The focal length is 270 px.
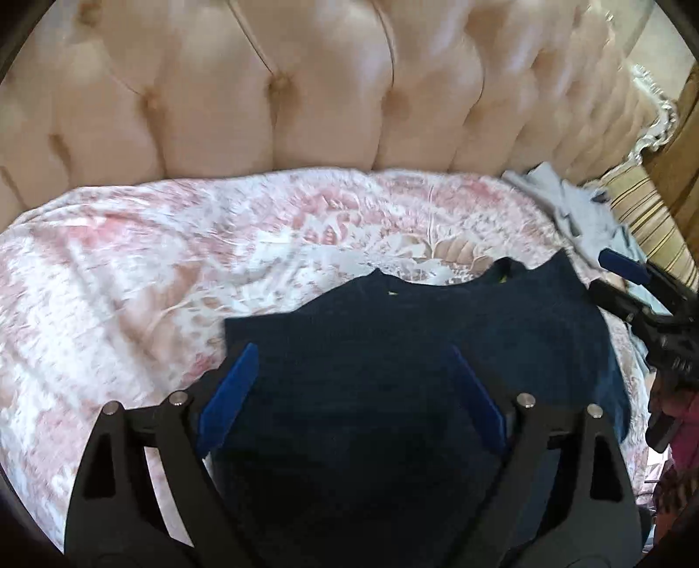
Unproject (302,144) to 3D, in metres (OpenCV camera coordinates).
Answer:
(-0.056, -0.155, 0.280)

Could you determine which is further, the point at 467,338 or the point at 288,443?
the point at 467,338

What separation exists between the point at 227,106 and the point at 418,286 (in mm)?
257

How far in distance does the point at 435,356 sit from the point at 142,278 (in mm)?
228

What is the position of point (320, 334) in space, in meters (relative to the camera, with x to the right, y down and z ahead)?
(-0.020, 0.036, 0.174)

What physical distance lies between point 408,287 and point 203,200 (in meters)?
0.22

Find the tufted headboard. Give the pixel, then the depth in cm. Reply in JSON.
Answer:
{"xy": [306, 88], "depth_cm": 22.3}

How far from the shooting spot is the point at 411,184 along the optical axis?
28.2cm

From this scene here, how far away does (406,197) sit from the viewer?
0.27 metres

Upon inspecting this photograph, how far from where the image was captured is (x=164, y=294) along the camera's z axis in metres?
0.17

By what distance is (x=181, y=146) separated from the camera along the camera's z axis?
231mm

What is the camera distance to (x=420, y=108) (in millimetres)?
271

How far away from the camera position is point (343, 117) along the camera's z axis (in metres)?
0.26

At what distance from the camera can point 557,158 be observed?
381 millimetres

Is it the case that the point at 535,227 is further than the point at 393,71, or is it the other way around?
the point at 535,227

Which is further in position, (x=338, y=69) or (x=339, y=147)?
(x=339, y=147)

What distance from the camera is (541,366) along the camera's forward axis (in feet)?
0.55

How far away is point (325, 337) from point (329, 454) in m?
0.08
